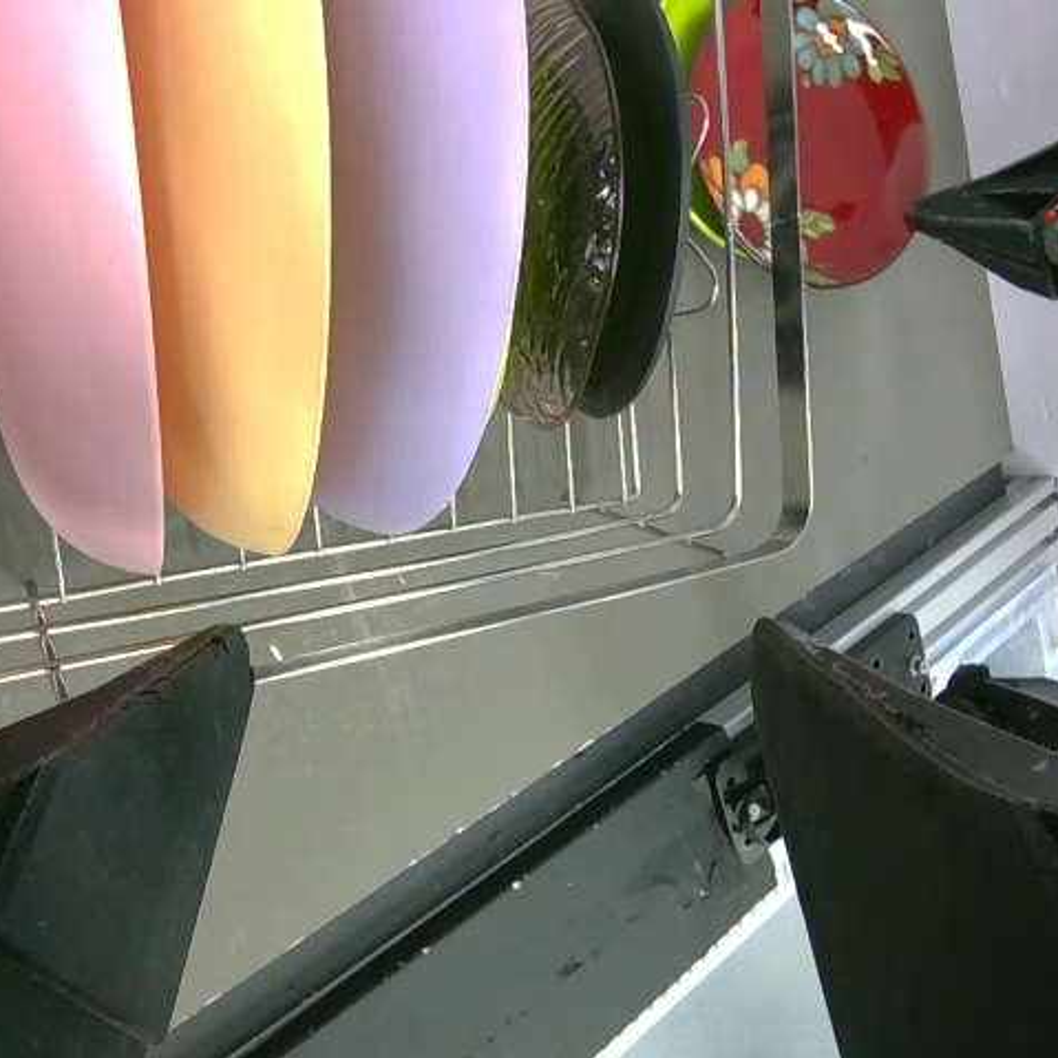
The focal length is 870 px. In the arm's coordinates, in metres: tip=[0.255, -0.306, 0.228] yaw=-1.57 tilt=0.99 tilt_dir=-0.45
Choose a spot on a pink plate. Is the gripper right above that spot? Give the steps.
Pink plate: pixel (20, 78)
Going straight down, the gripper lands at: (194, 574)
Offset right in the image ≈ -0.071 m
Offset up in the image ≈ 0.083 m
Image right, in the arm's axes = (cos(yaw), sin(yaw)) = (cos(-1.57), sin(-1.57)) = (0.001, -1.000)
Image up, in the arm's axes = (-sin(yaw), cos(yaw)) = (1.000, 0.001)
Move = offset right × image right + offset up × image up = -0.071 × (0.001, -1.000) + 0.083 × (1.000, 0.001) = (0.083, 0.071) m
Target = tip + move = (0.255, -0.306) + (0.083, 0.071) = (0.338, -0.235) m
Distance to move = √(0.083² + 0.071²) = 0.109 m
Lined up (within 0.02 m)? 0.109 ≥ 0.02, so no
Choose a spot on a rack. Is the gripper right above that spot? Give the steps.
Rack: pixel (590, 513)
Going straight down, the gripper lands at: (194, 574)
Offset right in the image ≈ 0.191 m
Offset up in the image ≈ 0.023 m
Image right, in the arm's axes = (cos(yaw), sin(yaw)) = (cos(-1.57), sin(-1.57)) = (0.001, -1.000)
Image up, in the arm's axes = (-sin(yaw), cos(yaw)) = (1.000, 0.001)
Move = offset right × image right + offset up × image up = 0.191 × (0.001, -1.000) + 0.023 × (1.000, 0.001) = (0.023, -0.191) m
Target = tip + move = (0.255, -0.306) + (0.023, -0.191) = (0.278, -0.497) m
Distance to move = √(0.023² + (-0.191)²) = 0.192 m
Lined up (within 0.02 m)? 0.192 ≥ 0.02, so no
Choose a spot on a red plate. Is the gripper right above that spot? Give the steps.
Red plate: pixel (864, 144)
Going straight down, the gripper lands at: (194, 574)
Offset right in the image ≈ 0.351 m
Offset up in the image ≈ 0.227 m
Image right, in the arm's axes = (cos(yaw), sin(yaw)) = (cos(-1.57), sin(-1.57)) = (0.001, -1.000)
Image up, in the arm's axes = (-sin(yaw), cos(yaw)) = (1.000, 0.001)
Move = offset right × image right + offset up × image up = 0.351 × (0.001, -1.000) + 0.227 × (1.000, 0.001) = (0.227, -0.351) m
Target = tip + move = (0.255, -0.306) + (0.227, -0.351) = (0.482, -0.657) m
Distance to move = √(0.227² + (-0.351)²) = 0.418 m
Lined up (within 0.02 m)? 0.418 ≥ 0.02, so no
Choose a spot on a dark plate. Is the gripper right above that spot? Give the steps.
Dark plate: pixel (635, 32)
Going straight down, the gripper lands at: (194, 574)
Offset right in the image ≈ 0.096 m
Offset up in the image ≈ 0.167 m
Image right, in the arm's axes = (cos(yaw), sin(yaw)) = (cos(-1.57), sin(-1.57)) = (0.001, -1.000)
Image up, in the arm's axes = (-sin(yaw), cos(yaw)) = (1.000, 0.001)
Move = offset right × image right + offset up × image up = 0.096 × (0.001, -1.000) + 0.167 × (1.000, 0.001) = (0.167, -0.096) m
Target = tip + move = (0.255, -0.306) + (0.167, -0.096) = (0.422, -0.402) m
Distance to move = √(0.167² + (-0.096)²) = 0.193 m
Lined up (within 0.02 m)? 0.193 ≥ 0.02, so no
